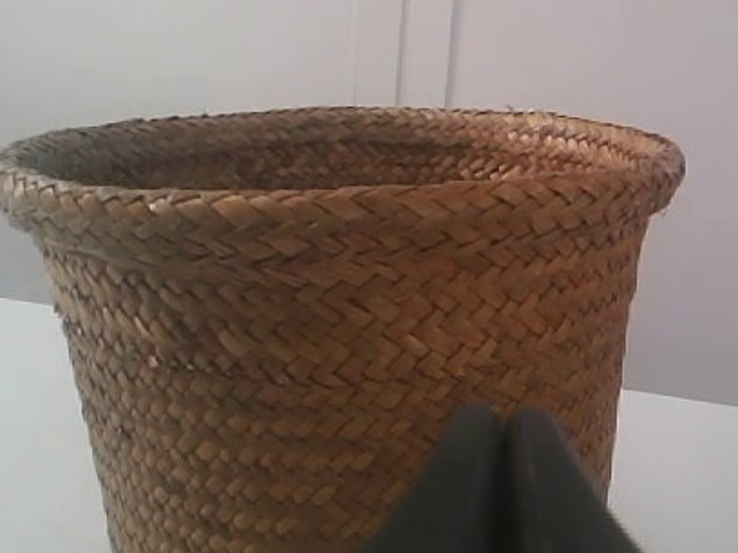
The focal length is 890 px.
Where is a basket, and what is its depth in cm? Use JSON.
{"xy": [326, 365], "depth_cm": 26.0}
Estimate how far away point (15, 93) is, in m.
1.107
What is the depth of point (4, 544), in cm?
47.5
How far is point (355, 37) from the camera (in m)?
1.010
